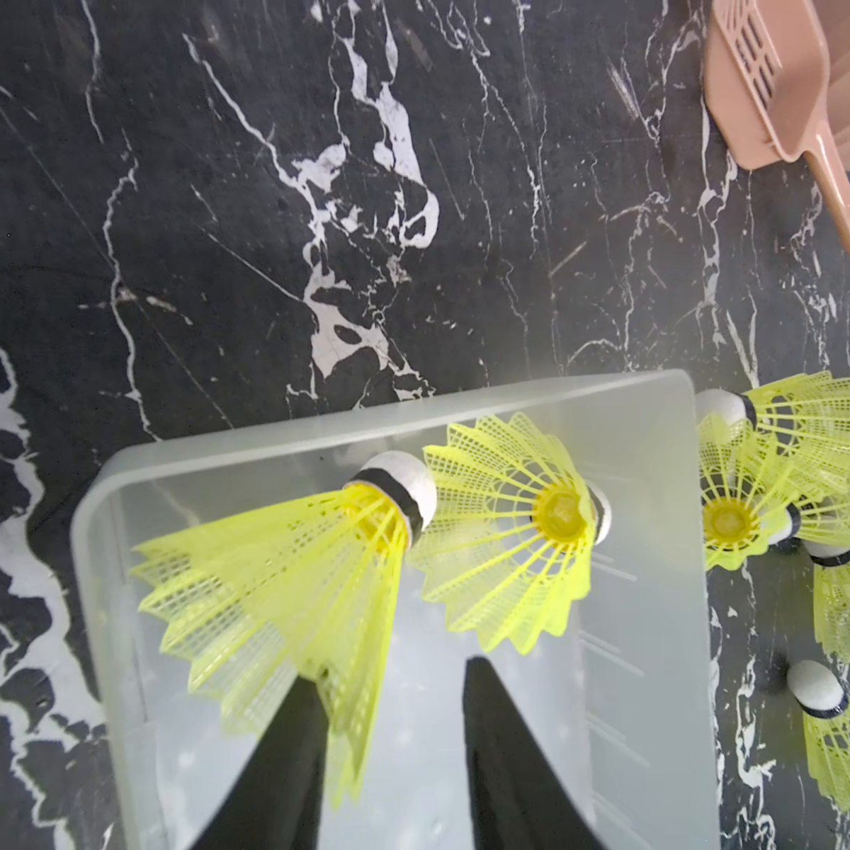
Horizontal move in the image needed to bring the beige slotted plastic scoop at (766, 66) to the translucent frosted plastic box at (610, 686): left.
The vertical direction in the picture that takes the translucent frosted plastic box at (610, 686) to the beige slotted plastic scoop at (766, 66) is up.
